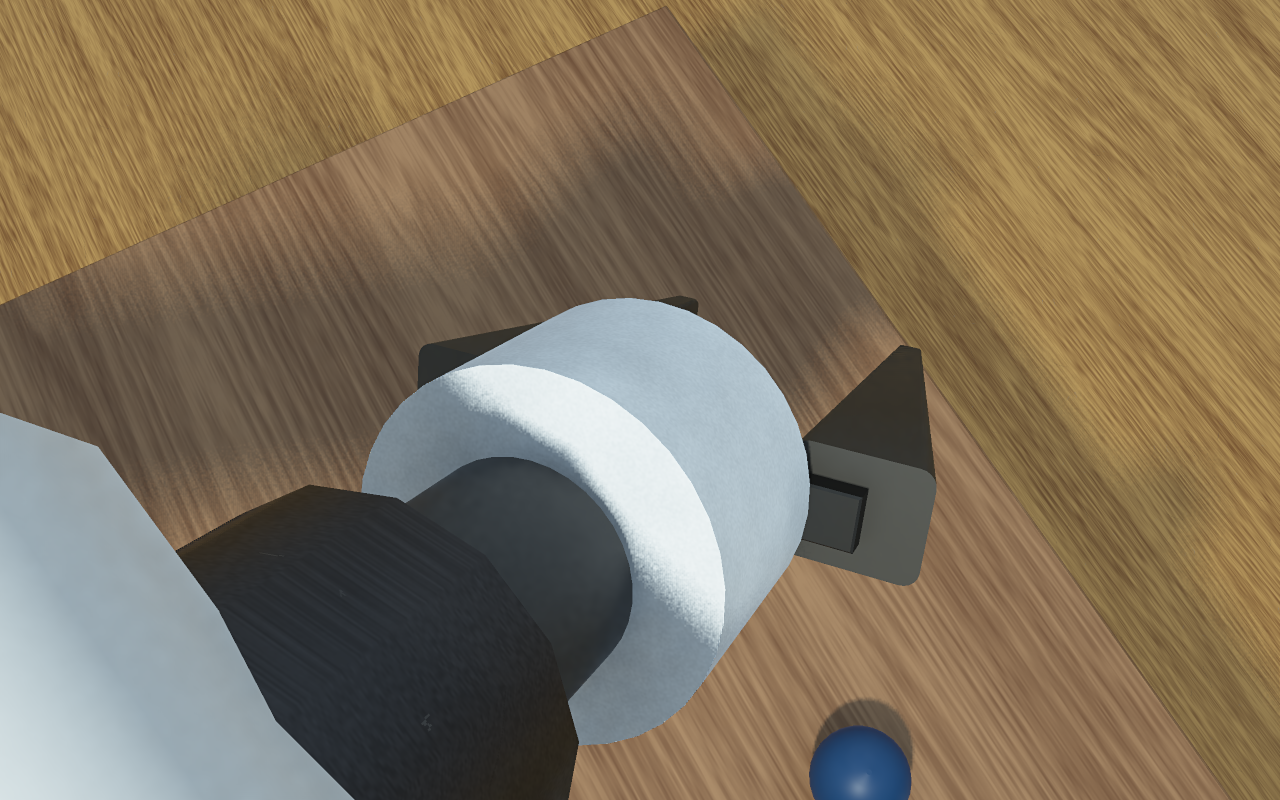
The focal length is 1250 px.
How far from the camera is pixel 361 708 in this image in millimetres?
141

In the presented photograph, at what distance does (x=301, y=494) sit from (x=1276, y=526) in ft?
4.777

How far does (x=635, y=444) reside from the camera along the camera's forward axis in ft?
0.692

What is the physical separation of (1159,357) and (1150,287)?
9.4cm

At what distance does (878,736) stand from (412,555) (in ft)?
1.197

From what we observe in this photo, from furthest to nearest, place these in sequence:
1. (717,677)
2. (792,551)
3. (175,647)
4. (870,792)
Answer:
(717,677), (870,792), (792,551), (175,647)

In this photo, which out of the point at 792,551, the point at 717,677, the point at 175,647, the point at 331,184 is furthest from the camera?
the point at 331,184

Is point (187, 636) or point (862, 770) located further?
point (862, 770)

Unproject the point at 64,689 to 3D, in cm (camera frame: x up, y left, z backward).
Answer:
(-2.6, 5.1, -11.2)

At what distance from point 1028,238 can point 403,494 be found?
4.696ft

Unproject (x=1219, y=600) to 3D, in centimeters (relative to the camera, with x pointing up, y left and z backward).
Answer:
(-22.0, -63.5, -137.6)

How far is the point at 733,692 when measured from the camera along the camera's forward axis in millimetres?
527

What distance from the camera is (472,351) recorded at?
0.289 m

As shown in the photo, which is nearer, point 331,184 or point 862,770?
point 862,770

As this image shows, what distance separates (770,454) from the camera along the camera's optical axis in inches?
9.33

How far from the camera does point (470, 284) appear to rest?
0.600 meters

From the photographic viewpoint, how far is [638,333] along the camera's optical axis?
238 millimetres

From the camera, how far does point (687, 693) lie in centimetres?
22.2

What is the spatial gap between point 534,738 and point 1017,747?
1.336 ft

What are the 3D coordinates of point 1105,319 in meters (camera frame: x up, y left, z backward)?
(0.097, -0.559, -1.507)

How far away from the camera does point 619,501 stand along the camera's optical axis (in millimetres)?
216

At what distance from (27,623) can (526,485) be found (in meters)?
0.101
